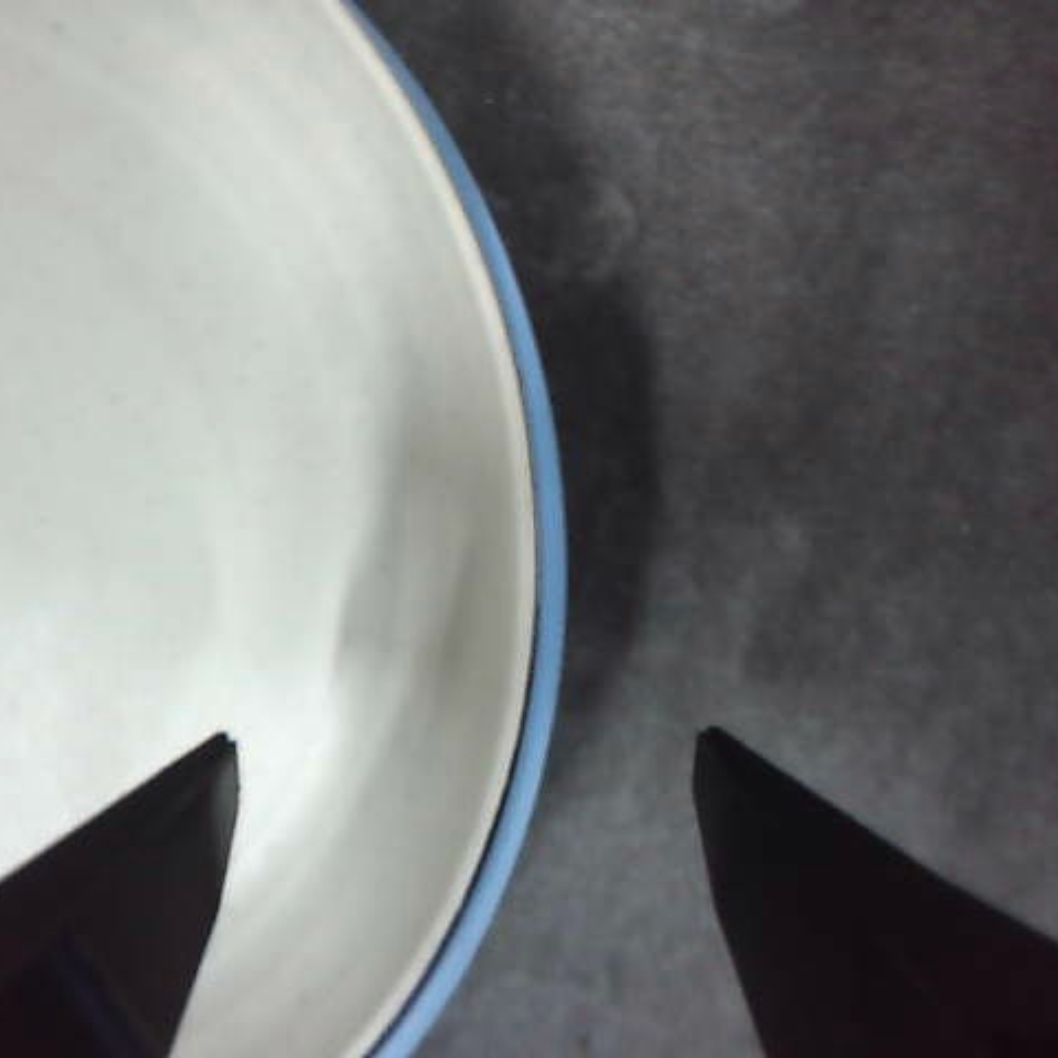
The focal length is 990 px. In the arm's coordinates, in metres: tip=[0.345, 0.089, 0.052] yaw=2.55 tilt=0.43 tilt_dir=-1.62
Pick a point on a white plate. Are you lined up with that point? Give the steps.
White plate: pixel (144, 424)
Going straight down, the gripper lands at: (477, 757)
Offset right in the picture ≈ -0.055 m
Offset up in the picture ≈ 0.045 m
Picture right, in the arm's axes = (cos(yaw), sin(yaw)) = (cos(2.55), sin(2.55)) = (-0.830, 0.558)
Picture up, in the arm's axes = (-sin(yaw), cos(yaw)) = (-0.558, -0.830)
Move = offset right × picture right + offset up × picture up = -0.055 × (-0.830, 0.558) + 0.045 × (-0.558, -0.830) = (0.021, -0.068) m
Target = tip + move = (0.345, 0.089) + (0.021, -0.068) = (0.366, 0.021) m
Distance to move = √(0.021² + (-0.068)²) = 0.071 m
Lined up (within 0.02 m)? 0.071 ≥ 0.02, so no
